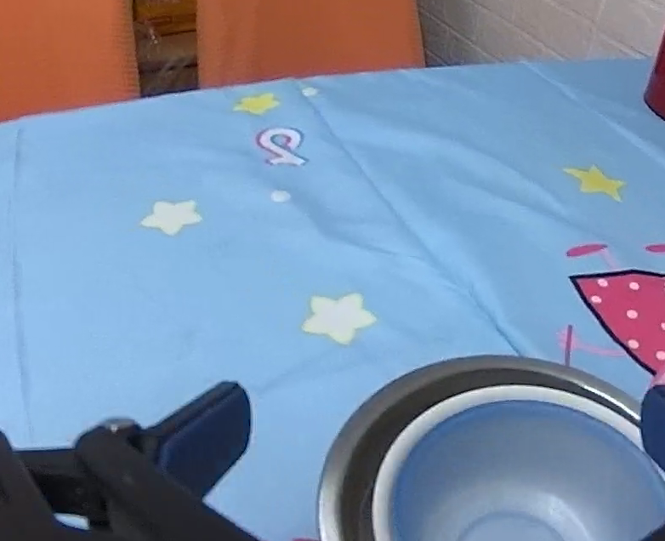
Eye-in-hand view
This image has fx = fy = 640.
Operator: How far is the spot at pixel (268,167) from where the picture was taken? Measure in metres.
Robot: 0.433 metres from the camera.
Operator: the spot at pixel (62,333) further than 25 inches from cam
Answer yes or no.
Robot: no
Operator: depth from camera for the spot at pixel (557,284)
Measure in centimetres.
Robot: 35.4 centimetres or so.
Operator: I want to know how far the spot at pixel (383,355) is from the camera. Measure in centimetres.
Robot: It's 30.8 centimetres away.
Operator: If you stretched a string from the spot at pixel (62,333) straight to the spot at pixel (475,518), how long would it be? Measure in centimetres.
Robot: About 21.7 centimetres apart.
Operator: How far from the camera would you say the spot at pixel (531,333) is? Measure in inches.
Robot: Around 12.5 inches.
